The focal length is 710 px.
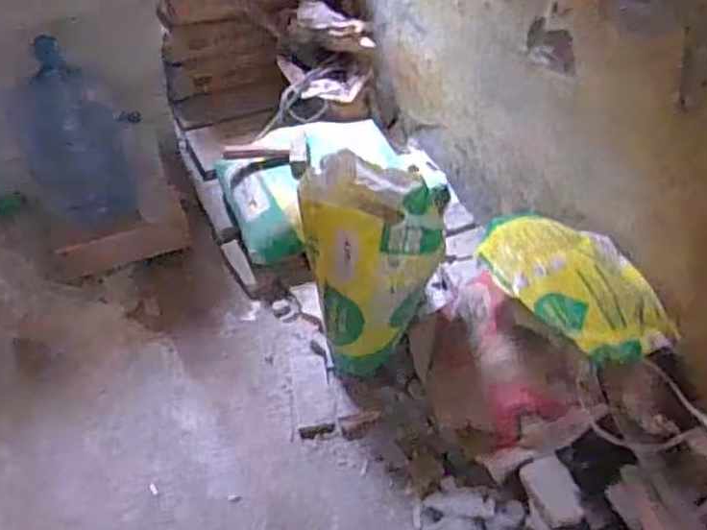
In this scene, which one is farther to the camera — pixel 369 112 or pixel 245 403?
pixel 369 112

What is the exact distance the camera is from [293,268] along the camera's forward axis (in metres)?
1.837

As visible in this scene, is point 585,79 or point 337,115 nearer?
point 585,79

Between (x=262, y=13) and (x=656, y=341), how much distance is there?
4.696 feet

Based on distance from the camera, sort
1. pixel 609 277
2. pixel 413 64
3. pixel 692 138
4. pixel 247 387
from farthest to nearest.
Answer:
1. pixel 413 64
2. pixel 247 387
3. pixel 609 277
4. pixel 692 138

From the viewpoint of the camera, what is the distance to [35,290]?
185.3cm

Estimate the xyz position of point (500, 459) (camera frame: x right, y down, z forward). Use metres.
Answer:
(0.308, 0.407, 1.480)

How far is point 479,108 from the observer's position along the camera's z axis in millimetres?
1844

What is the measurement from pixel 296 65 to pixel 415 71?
0.369 metres

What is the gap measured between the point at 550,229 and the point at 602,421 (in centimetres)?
39.0

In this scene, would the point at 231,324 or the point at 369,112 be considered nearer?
the point at 231,324

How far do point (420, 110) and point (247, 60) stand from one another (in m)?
0.547

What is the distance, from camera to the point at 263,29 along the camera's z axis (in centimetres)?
210.8

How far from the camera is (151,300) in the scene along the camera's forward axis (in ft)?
6.193

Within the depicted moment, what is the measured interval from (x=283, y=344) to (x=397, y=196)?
56.4 cm

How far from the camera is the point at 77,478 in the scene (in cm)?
155.2

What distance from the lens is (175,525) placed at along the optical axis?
4.951ft

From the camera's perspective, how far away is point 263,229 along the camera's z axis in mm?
1849

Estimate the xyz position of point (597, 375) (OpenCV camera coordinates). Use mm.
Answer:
(455, 207, 1310)

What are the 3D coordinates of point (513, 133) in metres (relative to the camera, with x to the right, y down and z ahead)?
(0.401, -0.328, 1.770)

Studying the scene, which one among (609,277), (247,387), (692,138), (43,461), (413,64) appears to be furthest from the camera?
(413,64)

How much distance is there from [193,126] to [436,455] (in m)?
1.266

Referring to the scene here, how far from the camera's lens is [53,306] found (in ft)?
6.011
